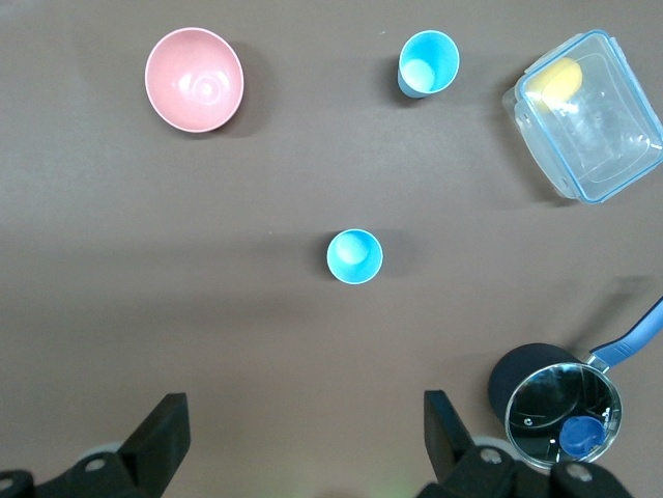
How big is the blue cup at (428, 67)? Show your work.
Actual size ≈ 9.0 cm
Endpoints: (428, 30), (428, 94)
Size in pixels = 94 − 30 = 64 px
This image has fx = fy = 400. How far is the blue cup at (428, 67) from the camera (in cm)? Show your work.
Distance from the camera = focal length × actual size / size in pixels = 400 × 9.0 / 64 = 56.2 cm
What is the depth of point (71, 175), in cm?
61.3
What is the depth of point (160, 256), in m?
0.633
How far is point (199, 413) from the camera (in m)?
0.678
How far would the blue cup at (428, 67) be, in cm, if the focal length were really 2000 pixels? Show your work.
Distance from the camera = focal length × actual size / size in pixels = 2000 × 9.0 / 64 = 281.2 cm
